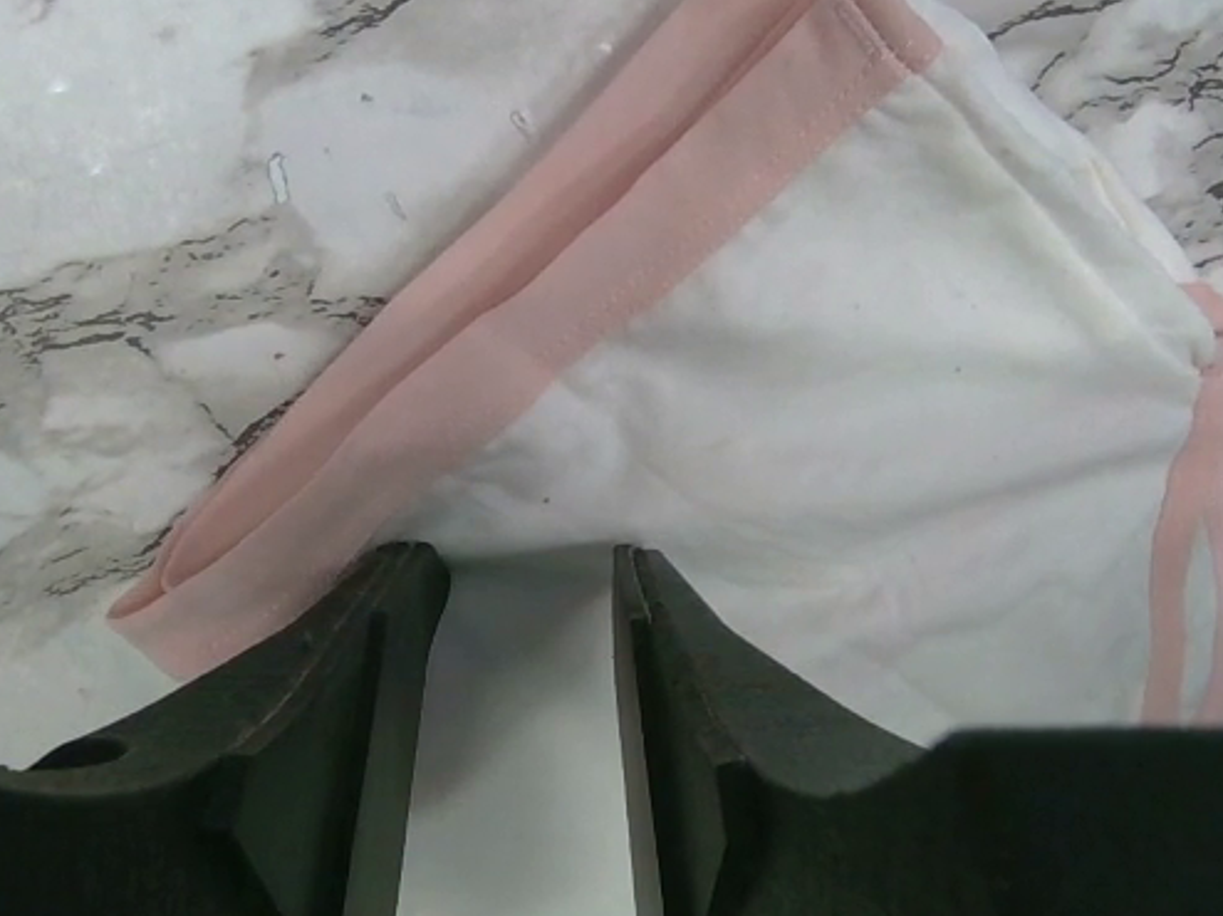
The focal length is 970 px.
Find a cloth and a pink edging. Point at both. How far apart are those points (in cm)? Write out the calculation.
Cloth: at (820, 325), depth ≈ 15.5 cm
Pink edging: at (783, 87), depth ≈ 14.5 cm
Difference in the image plane ≈ 3.5 cm
Depth difference = 15.5 − 14.5 = 1.0 cm
Straight-line distance = √(difference in the image plane² + depth difference²) = √(3.5² + 1.0²) = 3.6 cm
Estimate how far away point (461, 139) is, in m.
0.139
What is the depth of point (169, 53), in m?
0.129
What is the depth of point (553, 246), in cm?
14.5
